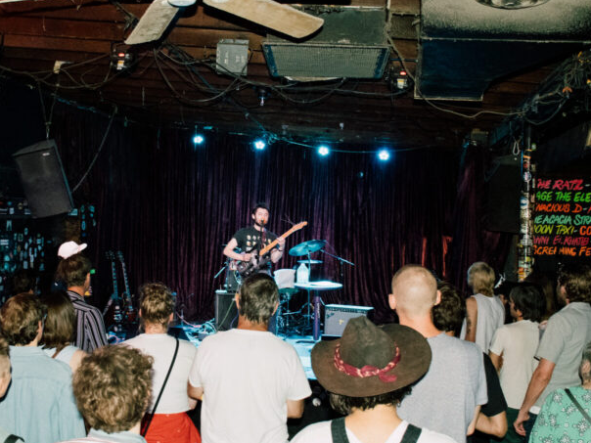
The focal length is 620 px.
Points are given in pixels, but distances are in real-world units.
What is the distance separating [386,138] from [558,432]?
7.91 meters

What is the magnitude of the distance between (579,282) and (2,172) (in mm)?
6058

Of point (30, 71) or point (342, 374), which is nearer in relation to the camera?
point (342, 374)

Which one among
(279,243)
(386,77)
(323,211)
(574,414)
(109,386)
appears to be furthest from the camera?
(323,211)

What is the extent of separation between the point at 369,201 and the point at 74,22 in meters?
7.64

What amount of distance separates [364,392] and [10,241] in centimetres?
654

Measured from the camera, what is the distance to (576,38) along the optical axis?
3.92 meters

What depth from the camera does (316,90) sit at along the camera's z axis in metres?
6.86

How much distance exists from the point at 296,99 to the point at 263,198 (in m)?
4.75

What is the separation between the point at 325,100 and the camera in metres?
7.34

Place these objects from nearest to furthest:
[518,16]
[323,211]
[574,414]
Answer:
1. [574,414]
2. [518,16]
3. [323,211]

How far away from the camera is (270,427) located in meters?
2.83

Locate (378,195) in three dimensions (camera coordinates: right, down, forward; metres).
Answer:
(1.51, -0.49, 11.88)

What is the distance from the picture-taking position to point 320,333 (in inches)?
338

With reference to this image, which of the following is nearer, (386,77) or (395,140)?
(386,77)

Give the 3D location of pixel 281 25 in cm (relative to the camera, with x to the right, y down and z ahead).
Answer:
(-8, -107, 343)

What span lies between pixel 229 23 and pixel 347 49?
39.3 inches

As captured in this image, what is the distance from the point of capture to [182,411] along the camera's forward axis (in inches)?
119

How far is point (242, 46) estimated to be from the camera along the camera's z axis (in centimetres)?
501

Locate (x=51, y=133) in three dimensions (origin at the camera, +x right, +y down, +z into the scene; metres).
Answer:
(-3.21, -1.16, 7.89)

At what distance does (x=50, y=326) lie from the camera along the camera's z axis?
9.29ft

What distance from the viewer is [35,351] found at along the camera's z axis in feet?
8.68

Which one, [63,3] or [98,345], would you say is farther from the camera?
[63,3]
